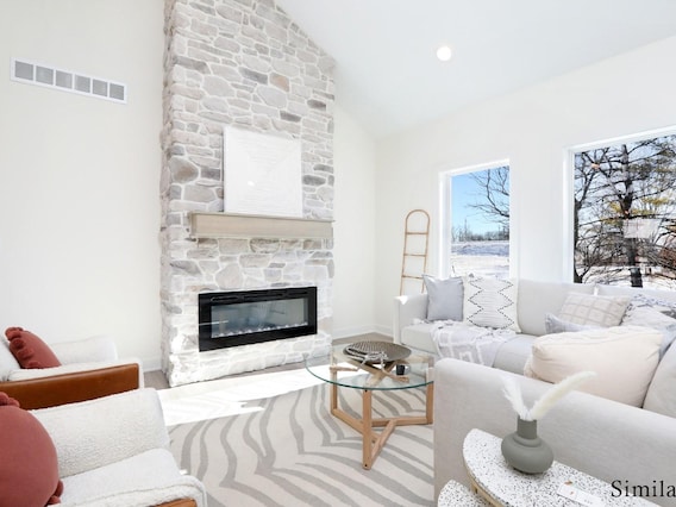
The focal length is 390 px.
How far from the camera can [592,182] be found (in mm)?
3485

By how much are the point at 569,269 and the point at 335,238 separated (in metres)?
2.75

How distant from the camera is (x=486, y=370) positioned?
1.49m

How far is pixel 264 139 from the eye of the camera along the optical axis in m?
4.00

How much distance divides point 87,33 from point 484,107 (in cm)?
393

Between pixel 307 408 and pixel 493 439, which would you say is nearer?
pixel 493 439

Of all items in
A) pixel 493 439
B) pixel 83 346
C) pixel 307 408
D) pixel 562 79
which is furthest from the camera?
pixel 562 79

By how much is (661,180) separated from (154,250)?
4591 mm

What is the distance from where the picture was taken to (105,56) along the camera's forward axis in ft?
12.1

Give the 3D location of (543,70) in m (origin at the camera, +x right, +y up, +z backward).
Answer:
(1.93, 1.71, -3.56)

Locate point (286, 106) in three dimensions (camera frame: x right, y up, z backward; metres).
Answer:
(-0.55, 1.59, -4.21)

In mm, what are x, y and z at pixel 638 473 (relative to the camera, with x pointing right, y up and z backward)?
(824, -601, -1030)

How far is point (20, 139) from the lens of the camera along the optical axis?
3352 millimetres

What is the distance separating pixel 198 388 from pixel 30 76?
3005 mm

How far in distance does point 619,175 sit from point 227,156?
3.57 meters

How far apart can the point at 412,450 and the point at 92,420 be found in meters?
1.66

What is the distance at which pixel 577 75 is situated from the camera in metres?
3.41

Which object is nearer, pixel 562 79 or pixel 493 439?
pixel 493 439

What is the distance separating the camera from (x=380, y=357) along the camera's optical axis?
101 inches

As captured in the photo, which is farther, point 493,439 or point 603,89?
point 603,89

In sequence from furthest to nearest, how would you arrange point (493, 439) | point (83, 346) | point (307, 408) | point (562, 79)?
point (562, 79) → point (307, 408) → point (83, 346) → point (493, 439)

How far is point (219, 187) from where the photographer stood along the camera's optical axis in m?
3.76

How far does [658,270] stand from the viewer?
3070 millimetres
